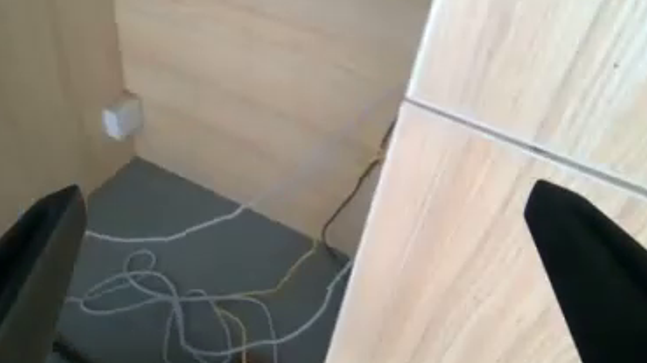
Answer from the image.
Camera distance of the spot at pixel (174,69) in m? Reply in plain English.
Somewhere near 1.26 meters.
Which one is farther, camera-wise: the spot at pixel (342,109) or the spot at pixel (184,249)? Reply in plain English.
The spot at pixel (184,249) is more distant.
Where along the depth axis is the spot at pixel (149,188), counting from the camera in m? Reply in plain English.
Somewhere near 1.46 meters.
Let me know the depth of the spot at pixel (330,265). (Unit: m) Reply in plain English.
Depth: 1.34 meters.
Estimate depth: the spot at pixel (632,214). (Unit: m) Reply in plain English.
The depth is 0.43 meters.
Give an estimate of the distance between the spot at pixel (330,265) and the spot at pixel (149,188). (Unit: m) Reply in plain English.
~0.51 meters
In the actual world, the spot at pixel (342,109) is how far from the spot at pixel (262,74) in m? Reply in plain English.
Roughly 0.18 meters in a straight line.
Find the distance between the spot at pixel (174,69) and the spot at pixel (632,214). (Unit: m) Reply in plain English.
About 1.03 meters apart.
